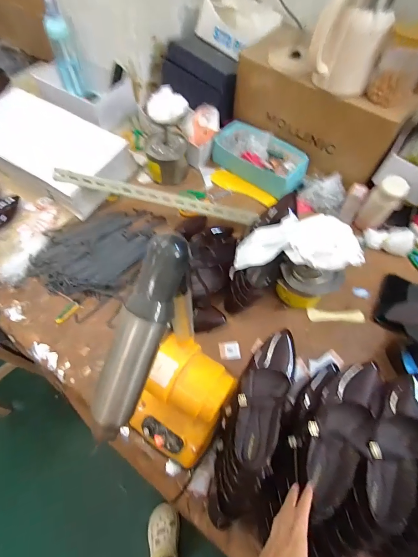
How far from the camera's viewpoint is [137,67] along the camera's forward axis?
1067mm

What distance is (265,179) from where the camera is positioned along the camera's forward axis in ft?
3.18

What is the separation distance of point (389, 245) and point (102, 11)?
3.738 ft

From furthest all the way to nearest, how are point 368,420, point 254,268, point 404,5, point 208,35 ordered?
point 208,35
point 404,5
point 254,268
point 368,420

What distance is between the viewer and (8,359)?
3.534ft

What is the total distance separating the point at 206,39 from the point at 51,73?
1.960ft

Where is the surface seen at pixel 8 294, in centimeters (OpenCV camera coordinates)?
(-53.1, 4.4, 79.6)

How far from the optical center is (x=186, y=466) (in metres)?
0.60

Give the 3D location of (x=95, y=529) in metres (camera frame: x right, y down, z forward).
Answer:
(-0.345, 0.767, 0.897)

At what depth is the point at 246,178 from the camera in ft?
3.34

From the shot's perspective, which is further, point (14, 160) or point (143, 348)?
point (14, 160)

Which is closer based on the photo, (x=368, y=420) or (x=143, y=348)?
(x=143, y=348)

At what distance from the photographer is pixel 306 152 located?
3.243ft

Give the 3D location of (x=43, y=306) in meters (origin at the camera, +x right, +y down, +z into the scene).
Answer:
(-0.438, 0.078, 0.794)

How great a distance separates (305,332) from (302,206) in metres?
0.42

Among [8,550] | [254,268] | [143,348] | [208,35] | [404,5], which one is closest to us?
[143,348]

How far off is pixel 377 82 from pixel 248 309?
0.66 meters

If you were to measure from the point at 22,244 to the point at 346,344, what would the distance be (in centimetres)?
92.9

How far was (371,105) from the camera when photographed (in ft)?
2.75

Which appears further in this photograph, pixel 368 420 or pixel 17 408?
pixel 17 408

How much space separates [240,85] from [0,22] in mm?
1190

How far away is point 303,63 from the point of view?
90.6 cm

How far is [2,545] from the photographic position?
1203 mm
